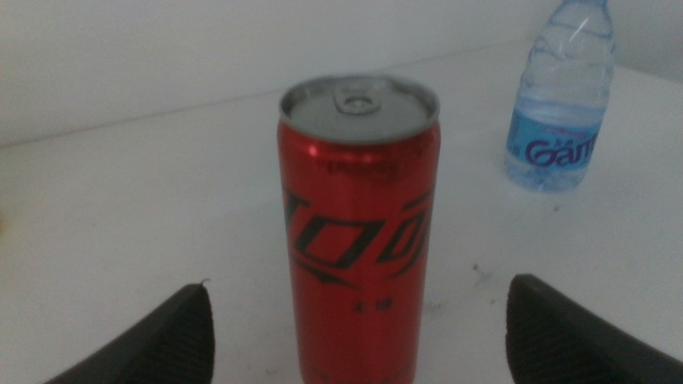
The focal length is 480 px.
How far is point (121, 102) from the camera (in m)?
0.490
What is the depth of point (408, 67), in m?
0.621
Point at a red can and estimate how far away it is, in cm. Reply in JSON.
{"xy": [359, 137], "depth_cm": 14.6}
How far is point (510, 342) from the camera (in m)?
0.115
